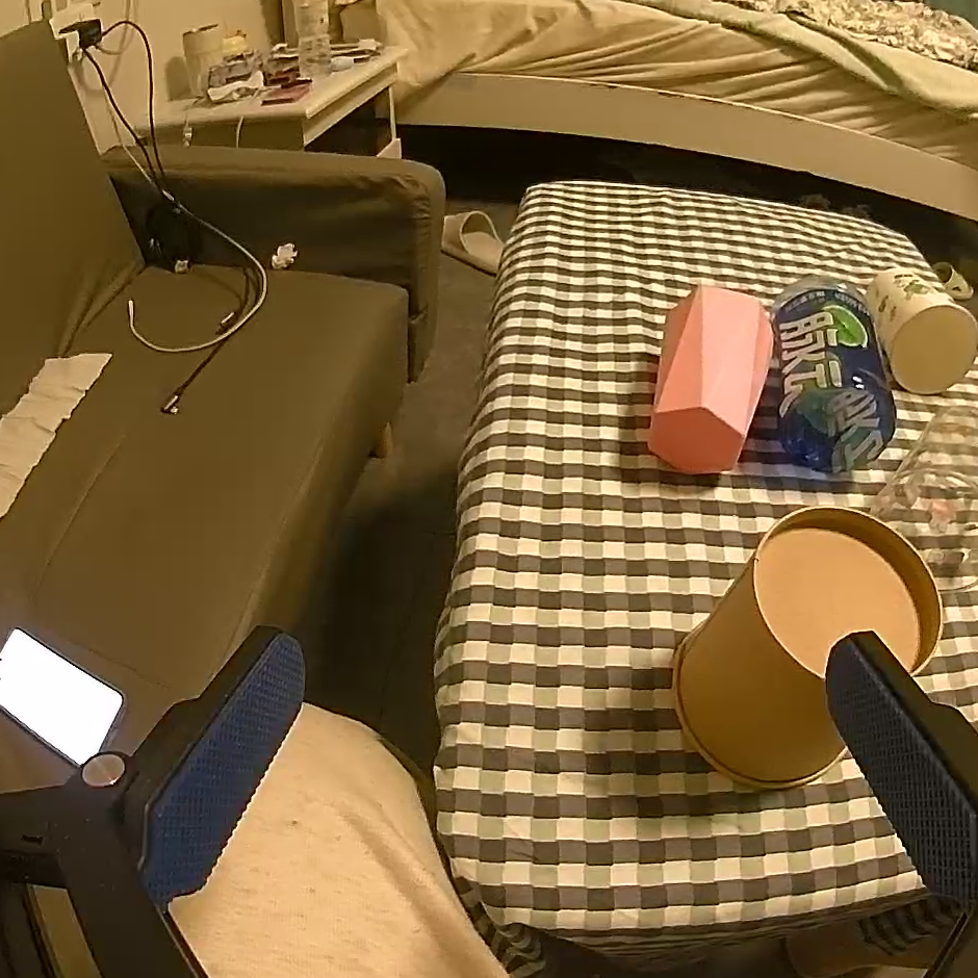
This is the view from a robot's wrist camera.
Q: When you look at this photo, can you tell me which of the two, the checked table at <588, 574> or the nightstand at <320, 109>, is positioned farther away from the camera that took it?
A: the nightstand
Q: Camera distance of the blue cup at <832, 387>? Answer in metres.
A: 0.304 m
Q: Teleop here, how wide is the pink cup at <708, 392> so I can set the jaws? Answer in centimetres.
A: 5.6 cm
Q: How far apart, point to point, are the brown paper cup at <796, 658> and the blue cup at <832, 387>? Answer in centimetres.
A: 17.2 cm
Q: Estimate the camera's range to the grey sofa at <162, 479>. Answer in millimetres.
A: 561 mm
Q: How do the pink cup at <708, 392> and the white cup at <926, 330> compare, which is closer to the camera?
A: the pink cup
